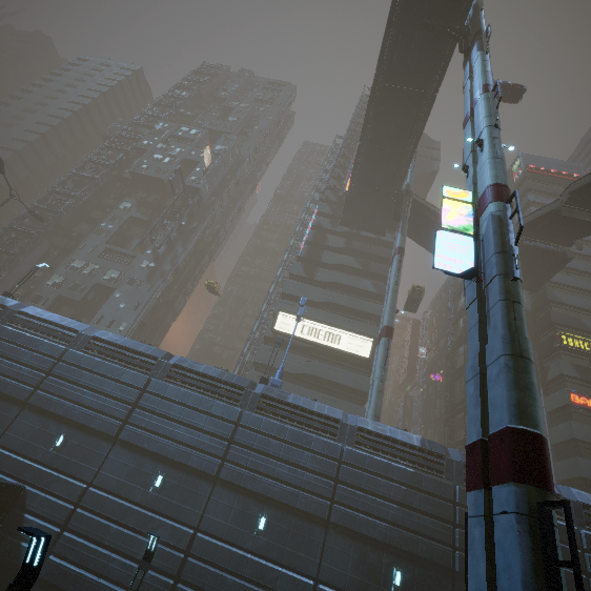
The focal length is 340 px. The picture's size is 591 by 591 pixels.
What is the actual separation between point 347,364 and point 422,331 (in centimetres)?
2813

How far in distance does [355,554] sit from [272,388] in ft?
30.1

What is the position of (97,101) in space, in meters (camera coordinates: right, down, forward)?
(-41.92, -41.05, 67.66)

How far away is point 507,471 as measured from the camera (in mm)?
7230

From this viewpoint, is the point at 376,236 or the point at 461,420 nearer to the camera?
the point at 461,420

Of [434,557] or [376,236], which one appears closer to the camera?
[434,557]

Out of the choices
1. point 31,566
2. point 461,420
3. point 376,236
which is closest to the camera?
point 31,566

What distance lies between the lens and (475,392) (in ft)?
31.1

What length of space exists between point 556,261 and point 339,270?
2274cm

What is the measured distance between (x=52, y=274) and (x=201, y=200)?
21.9 m

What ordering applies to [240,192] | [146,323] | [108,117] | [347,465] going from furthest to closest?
[108,117] > [240,192] > [146,323] > [347,465]

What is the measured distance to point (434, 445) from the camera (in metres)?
20.4

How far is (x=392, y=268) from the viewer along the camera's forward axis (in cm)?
3093

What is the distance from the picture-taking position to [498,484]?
7395 mm

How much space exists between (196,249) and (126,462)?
3531 cm

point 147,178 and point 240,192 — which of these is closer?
point 147,178

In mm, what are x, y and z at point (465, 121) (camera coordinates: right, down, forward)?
(9454, -9761, 18754)

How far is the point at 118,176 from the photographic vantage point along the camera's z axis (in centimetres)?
5098

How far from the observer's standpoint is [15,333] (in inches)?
841

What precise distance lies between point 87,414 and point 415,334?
55.1m

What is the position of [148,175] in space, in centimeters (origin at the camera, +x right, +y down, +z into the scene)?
(-2214, -1820, 4904)

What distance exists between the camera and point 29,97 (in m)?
65.6

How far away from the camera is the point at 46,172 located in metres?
62.9
